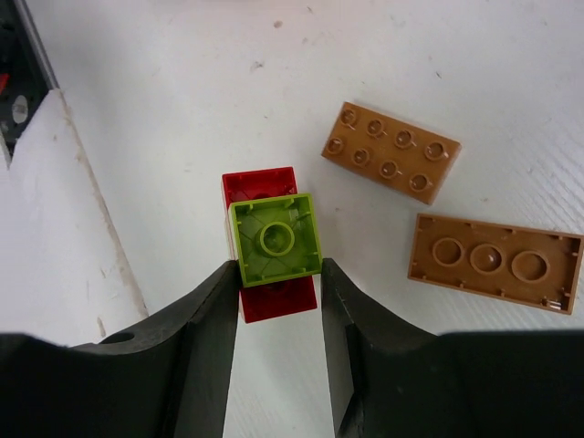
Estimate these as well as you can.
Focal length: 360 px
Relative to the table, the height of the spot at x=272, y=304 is 5.9 centimetres.
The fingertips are 5.9 centimetres off the table.
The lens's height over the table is 18.6 centimetres.
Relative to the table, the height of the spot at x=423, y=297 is 0.0 centimetres.
